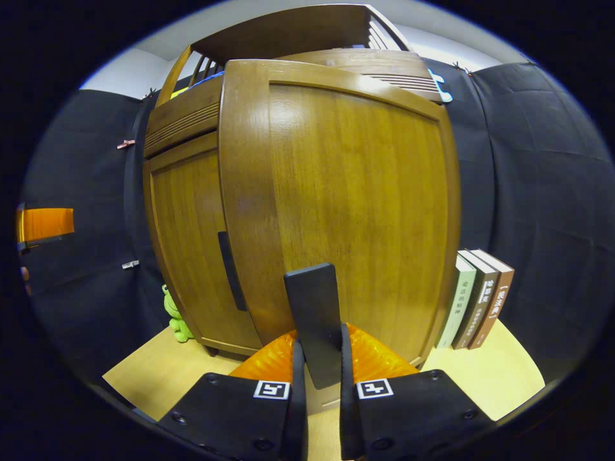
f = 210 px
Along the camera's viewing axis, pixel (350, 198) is 156 mm out.
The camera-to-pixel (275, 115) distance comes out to 122 mm.
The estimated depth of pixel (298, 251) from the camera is 142 mm.
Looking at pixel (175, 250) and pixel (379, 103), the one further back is pixel (175, 250).
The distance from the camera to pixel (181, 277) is 348 mm.
